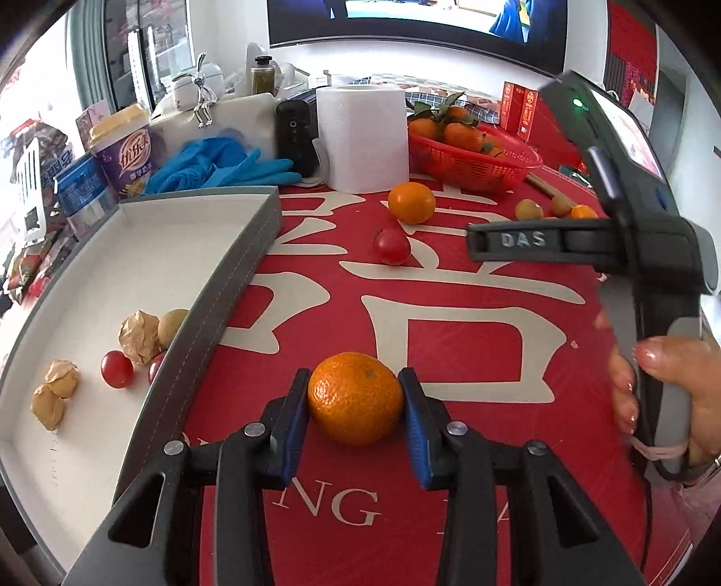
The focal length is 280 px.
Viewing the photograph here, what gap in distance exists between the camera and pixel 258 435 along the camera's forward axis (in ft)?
0.240

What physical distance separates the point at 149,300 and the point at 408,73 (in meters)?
1.900

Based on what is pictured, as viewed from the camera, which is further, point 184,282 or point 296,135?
point 296,135

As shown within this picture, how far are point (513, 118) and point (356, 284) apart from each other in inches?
60.64

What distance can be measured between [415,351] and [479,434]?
2.73 inches

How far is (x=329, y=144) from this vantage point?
212 mm

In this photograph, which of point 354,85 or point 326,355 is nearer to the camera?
point 326,355

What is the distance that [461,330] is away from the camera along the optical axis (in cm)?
14.6

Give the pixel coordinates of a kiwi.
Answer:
[174,325]

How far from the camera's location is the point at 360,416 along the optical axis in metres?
0.091

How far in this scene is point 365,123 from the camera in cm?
19.0

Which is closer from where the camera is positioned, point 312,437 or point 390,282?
point 312,437

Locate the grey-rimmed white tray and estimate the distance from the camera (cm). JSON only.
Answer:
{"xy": [225, 289], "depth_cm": 14.0}

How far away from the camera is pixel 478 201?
24.0 cm

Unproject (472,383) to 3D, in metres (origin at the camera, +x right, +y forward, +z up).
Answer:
(0.060, 0.126, -0.038)

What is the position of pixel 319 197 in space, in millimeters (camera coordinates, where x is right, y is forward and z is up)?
(-31, 240, 102)

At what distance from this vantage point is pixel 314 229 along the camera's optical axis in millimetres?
207

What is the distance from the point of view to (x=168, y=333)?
11.8 centimetres

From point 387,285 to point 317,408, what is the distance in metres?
0.096
